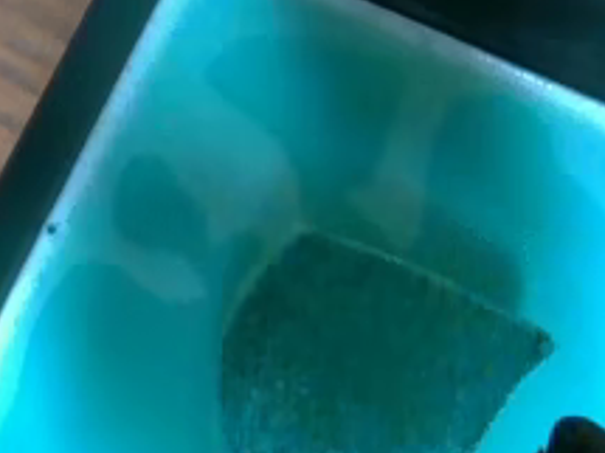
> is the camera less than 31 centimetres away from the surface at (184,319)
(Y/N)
Y
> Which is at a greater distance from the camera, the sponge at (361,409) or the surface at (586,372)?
The surface at (586,372), I'd say.
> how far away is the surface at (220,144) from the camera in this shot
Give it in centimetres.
23.3 centimetres or so.
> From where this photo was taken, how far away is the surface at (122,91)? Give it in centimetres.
Around 22.8 centimetres.
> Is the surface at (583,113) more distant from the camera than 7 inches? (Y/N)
Y
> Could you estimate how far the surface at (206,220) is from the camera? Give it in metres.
Somewhere near 0.229 metres.
